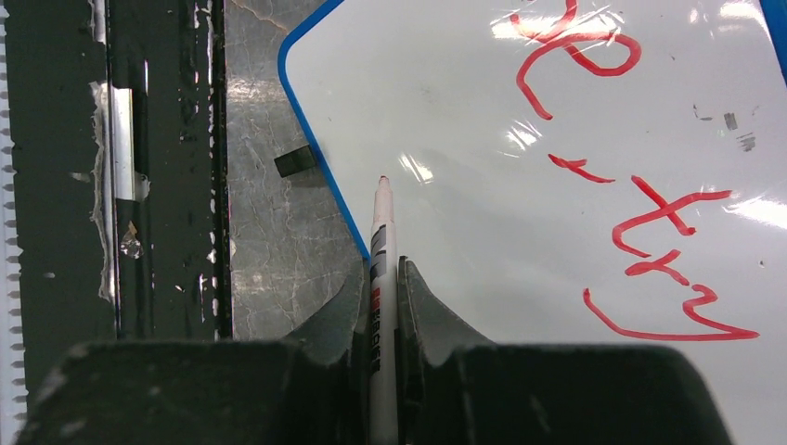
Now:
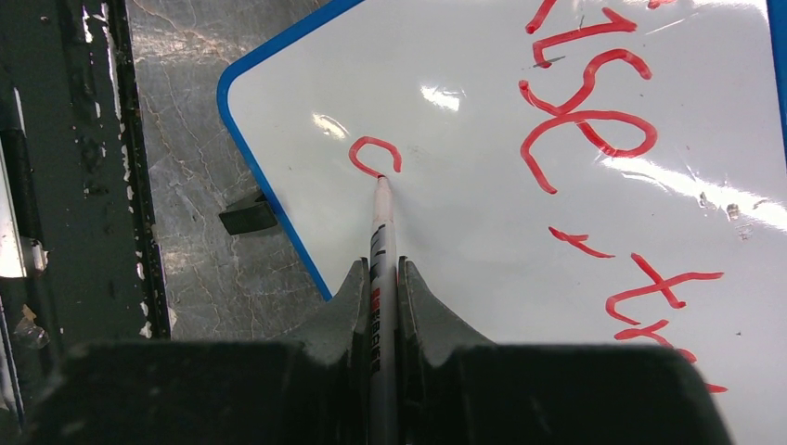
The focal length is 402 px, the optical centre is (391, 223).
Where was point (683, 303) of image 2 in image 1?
[693, 229]
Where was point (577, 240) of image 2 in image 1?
[577, 166]
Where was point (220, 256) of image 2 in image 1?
[275, 200]
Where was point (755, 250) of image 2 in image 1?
[764, 162]
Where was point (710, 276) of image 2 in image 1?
[717, 196]
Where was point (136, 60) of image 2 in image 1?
[227, 41]
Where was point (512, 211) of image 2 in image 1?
[513, 140]
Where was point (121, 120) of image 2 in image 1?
[211, 86]
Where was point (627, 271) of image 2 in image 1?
[630, 196]
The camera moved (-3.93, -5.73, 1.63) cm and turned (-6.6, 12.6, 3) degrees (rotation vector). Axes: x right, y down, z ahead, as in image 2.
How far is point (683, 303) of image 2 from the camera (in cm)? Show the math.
Same point in image 1: (693, 229)
Lens distortion: small
With the camera's turn undone = (693, 229) rotated by (6.6, -12.6, -3) degrees = (573, 173)
Shift in y = 173 - 303 = -130 px
Pixels from centre = 173 - 223 = -50 px
Depth = (focal length * move down - pixels from centre * move ahead) / shift = (402 * (-5.73) - (-50) * 1.63) / (-130) = (-2303.46 - (-81.5)) / (-130) = -2221.96 / (-130) = 17.1 cm
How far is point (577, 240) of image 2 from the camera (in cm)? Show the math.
Same point in image 1: (577, 166)
Lens distortion: small
With the camera's turn undone = (577, 166) rotated by (6.6, -12.6, -3) degrees = (477, 116)
Shift in y = 116 - 240 = -124 px
Pixels from centre = 116 - 223 = -107 px
Depth = (focal length * move down - pixels from centre * move ahead) / shift = (402 * (-5.73) - (-107) * 1.63) / (-124) = (-2303.46 - (-174.41)) / (-124) = -2129.05 / (-124) = 17.2 cm
